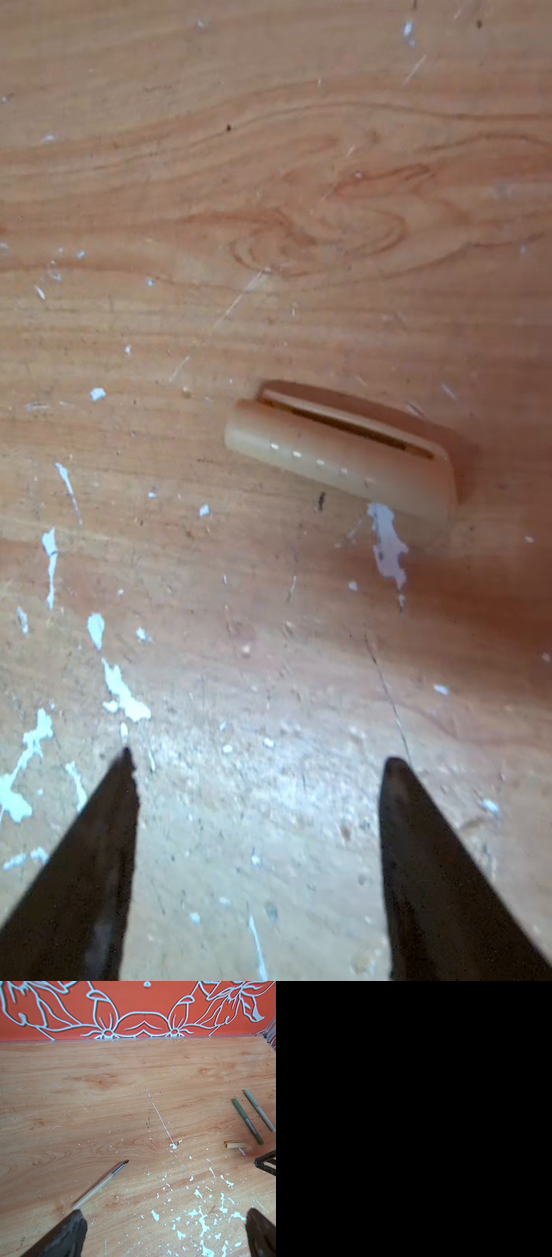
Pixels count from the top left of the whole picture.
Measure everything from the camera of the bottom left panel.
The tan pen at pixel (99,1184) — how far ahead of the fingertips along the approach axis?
164 mm
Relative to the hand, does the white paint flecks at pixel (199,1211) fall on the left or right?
right
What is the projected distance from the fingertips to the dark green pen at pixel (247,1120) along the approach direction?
352 mm
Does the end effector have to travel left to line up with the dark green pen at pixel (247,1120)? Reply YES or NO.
NO
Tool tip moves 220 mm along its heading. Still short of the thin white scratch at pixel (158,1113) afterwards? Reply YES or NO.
YES
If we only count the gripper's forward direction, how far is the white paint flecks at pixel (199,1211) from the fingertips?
157 mm
